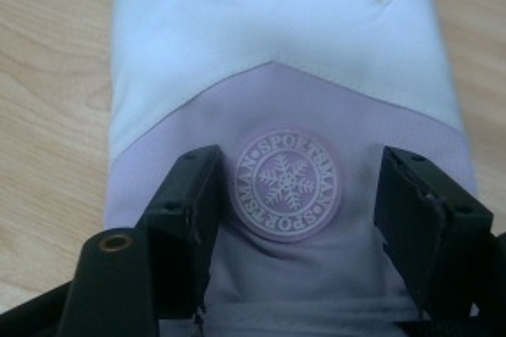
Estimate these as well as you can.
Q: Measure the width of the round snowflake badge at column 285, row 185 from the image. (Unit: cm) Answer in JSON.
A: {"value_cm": 2.9}
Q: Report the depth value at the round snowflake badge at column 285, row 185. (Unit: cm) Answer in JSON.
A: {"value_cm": 10.6}
